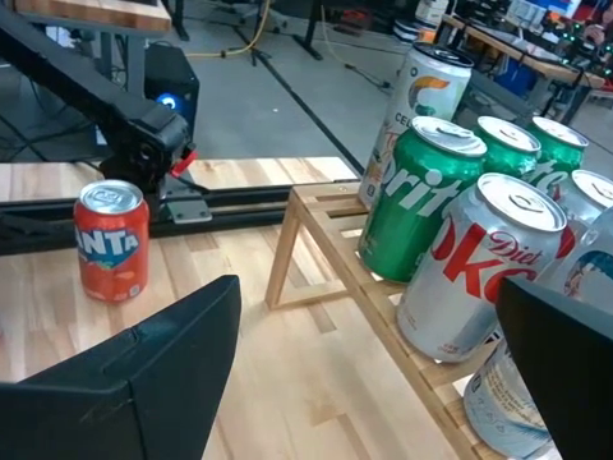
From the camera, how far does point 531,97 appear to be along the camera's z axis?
9.879ft

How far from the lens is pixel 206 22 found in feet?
13.410

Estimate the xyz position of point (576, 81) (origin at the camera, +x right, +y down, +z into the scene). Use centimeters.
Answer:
(189.6, -104.5, 273.4)

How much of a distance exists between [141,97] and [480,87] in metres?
3.266

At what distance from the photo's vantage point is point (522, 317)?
9.1 centimetres

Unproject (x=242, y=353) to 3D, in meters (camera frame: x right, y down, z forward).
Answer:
(-0.067, 0.130, 0.445)

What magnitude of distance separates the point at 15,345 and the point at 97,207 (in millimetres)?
148

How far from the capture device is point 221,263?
54.1cm

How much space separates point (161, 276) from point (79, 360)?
45.8 centimetres

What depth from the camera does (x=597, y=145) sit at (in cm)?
385.5

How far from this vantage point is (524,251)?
213mm

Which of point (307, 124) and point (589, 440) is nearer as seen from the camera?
point (589, 440)

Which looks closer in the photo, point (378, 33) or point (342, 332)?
point (342, 332)

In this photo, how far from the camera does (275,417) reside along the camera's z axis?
1.310 feet

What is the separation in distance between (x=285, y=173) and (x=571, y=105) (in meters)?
3.175

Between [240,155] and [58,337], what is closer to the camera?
[58,337]

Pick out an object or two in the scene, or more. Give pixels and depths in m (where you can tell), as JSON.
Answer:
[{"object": "shelf", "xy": [317, 243]}, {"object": "orange can", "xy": [113, 256], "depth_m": 0.415}]

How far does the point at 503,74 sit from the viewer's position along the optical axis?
3.377m
